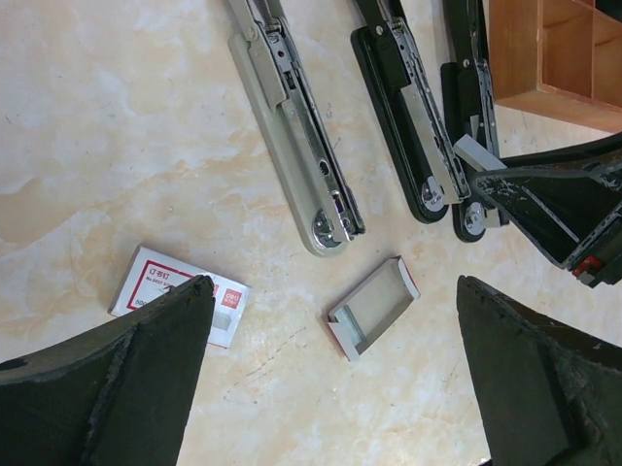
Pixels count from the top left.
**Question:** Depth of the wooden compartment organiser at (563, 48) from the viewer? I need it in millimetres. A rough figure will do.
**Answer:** The camera is separated from the wooden compartment organiser by 412 millimetres.

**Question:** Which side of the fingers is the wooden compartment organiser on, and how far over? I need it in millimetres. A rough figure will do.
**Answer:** Compared with the fingertips, the wooden compartment organiser sits off to the side by 226 millimetres to the right.

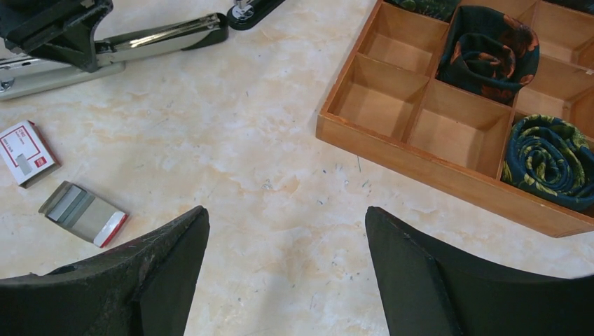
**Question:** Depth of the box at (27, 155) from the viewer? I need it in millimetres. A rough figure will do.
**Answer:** The camera is separated from the box at (27, 155) by 315 millimetres.

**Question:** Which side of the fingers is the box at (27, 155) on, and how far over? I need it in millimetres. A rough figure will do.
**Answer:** Compared with the fingertips, the box at (27, 155) sits off to the side by 280 millimetres to the left.

